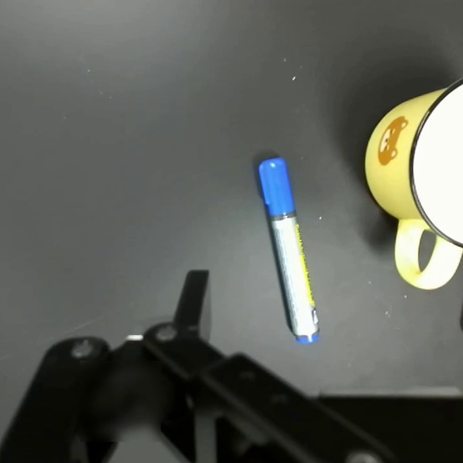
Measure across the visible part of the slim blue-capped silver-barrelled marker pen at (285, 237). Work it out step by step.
True span ~ 13.0 cm
Edges: (269, 159), (307, 343)
Span in the image = sqrt((307 - 269)**2 + (343 - 159)**2) = 188 px
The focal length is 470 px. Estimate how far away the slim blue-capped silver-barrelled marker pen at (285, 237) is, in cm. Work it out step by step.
Depth = focal length * true span / span in the image = 470 * 13.0 / 188 = 32.5 cm
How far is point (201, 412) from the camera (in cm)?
9.5
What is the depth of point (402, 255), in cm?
31.2
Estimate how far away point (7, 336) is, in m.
0.317
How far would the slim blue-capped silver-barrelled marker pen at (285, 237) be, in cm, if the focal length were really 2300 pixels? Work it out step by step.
Depth = focal length * true span / span in the image = 2300 * 13.0 / 188 = 159.0 cm
